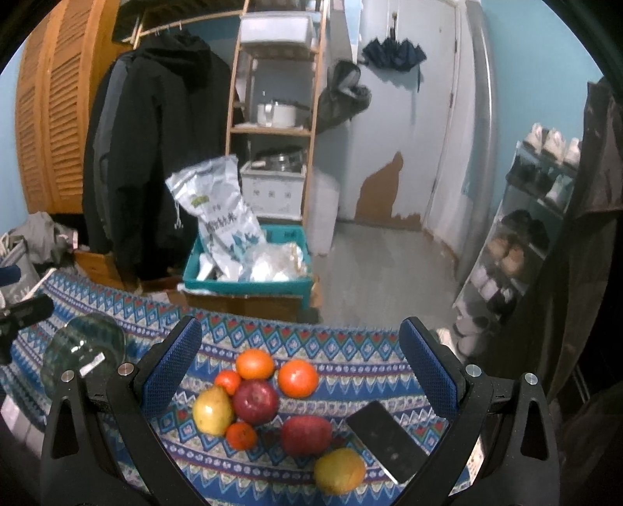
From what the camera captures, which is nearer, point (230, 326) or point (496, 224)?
point (230, 326)

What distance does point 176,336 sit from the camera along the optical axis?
8.4cm

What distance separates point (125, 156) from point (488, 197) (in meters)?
1.640

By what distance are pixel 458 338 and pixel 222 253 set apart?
1.064 m

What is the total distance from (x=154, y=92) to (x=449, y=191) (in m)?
1.789

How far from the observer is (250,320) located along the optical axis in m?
0.458

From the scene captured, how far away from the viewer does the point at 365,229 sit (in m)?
1.707

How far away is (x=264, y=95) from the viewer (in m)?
0.898

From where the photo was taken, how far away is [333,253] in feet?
4.593

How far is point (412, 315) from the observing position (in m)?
1.032

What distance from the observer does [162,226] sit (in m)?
0.704

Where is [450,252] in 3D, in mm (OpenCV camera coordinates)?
(1070, 2, 1489)

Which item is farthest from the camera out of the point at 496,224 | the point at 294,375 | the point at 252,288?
the point at 496,224

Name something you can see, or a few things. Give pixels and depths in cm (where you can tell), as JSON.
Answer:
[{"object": "yellow-orange fruit", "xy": [340, 471]}, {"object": "dark red apple", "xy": [255, 401], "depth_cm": 29.2}, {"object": "red fruit", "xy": [307, 434], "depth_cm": 25.1}, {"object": "black phone", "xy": [388, 438], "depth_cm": 28.0}, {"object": "yellow pear", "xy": [213, 412], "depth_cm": 26.4}]

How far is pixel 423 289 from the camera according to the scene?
1.194 m

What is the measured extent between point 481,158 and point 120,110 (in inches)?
65.78

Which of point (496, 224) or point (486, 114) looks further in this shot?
point (486, 114)

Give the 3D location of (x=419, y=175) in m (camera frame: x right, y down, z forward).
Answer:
(0.874, -0.560, 1.554)
